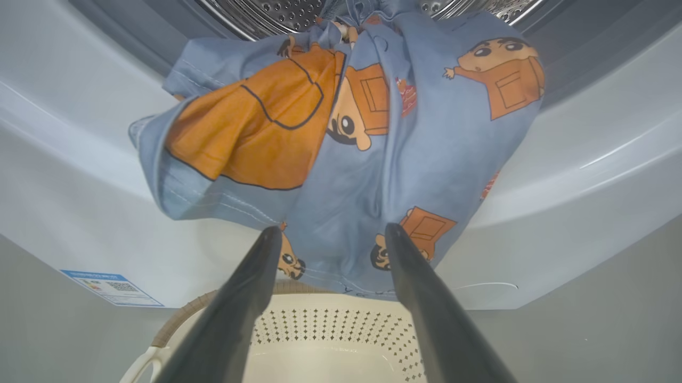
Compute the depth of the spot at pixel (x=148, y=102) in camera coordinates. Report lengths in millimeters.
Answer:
I'd estimate 141 millimeters.
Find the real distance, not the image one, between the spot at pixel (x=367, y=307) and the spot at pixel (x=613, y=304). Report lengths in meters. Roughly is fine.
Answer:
Looks like 0.45 meters.
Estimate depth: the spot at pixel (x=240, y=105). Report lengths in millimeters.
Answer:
It's 117 millimeters away.
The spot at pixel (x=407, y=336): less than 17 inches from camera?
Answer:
yes
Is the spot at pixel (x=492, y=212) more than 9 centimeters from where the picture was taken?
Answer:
yes
